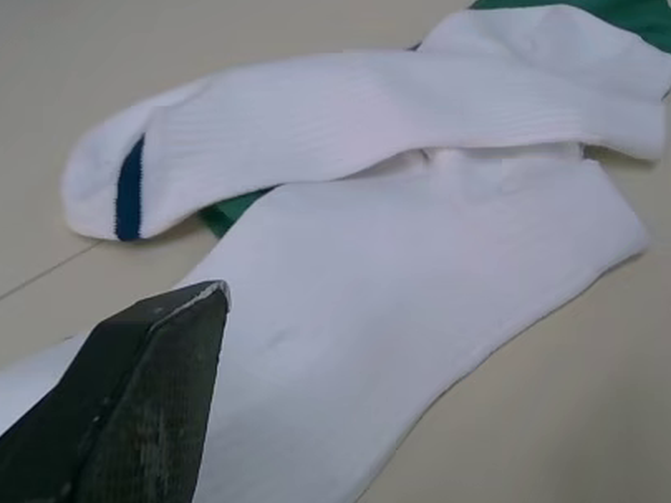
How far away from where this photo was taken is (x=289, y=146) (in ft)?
0.690

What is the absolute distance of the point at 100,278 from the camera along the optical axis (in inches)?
8.38

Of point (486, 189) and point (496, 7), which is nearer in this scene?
point (486, 189)

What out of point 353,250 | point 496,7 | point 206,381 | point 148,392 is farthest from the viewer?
point 496,7

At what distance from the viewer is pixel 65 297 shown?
0.211m

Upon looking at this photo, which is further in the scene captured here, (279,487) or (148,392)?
(279,487)

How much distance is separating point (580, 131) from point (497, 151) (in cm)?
2.8

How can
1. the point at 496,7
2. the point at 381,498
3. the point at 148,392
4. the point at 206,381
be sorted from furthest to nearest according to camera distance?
the point at 496,7
the point at 381,498
the point at 206,381
the point at 148,392

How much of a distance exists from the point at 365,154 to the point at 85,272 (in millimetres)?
97

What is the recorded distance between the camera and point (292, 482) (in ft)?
0.491

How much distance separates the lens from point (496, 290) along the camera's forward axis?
0.180m

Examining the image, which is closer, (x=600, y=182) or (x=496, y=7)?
(x=600, y=182)

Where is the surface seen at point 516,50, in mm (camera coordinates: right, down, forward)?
(70, -78, 246)

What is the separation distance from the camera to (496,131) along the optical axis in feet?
0.678

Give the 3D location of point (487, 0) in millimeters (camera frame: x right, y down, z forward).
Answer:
(71, -118, 299)

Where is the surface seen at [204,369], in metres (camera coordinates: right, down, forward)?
(-0.018, 0.016, 0.091)

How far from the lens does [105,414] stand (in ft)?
0.211

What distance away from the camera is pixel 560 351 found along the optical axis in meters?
0.162

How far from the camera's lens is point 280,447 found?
0.509 ft

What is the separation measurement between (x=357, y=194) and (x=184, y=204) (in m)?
0.054

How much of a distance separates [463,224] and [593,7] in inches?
5.39

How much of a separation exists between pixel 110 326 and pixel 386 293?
0.114m

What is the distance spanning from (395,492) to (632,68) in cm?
18.2
